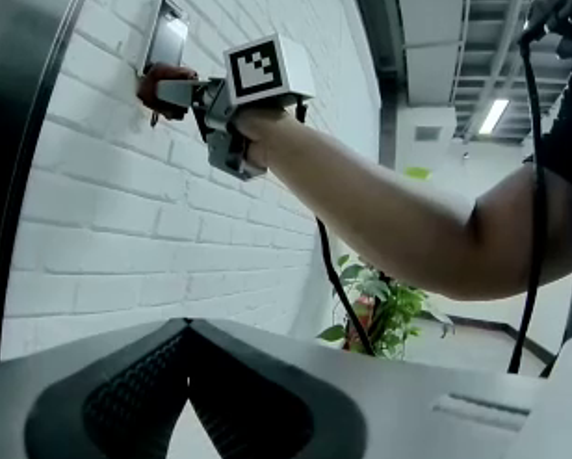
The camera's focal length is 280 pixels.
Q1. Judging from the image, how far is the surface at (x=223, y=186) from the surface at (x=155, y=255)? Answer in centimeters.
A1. 23 cm

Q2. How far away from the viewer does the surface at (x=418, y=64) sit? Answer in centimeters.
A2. 293 cm

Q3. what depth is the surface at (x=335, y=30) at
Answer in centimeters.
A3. 144 cm

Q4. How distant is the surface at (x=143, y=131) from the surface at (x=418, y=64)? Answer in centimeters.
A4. 354 cm

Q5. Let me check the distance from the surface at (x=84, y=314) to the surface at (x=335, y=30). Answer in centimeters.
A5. 179 cm

